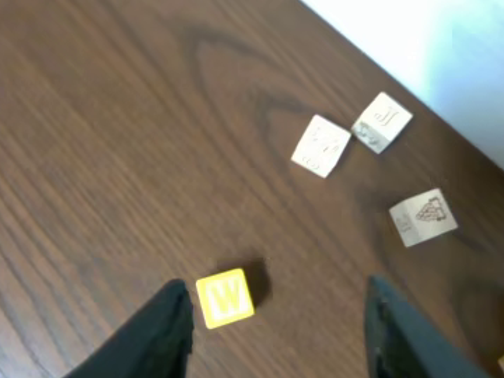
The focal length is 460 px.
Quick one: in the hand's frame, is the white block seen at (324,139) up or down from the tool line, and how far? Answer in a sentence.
You'd move 0.059 m down.

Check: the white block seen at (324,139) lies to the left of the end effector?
no

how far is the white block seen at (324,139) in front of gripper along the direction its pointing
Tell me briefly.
Roughly 0.230 m ahead of the tips.

